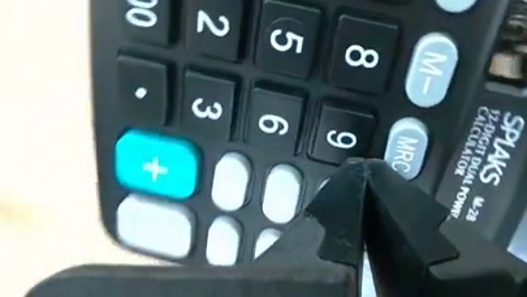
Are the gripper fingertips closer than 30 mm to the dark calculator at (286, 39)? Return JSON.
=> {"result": false}
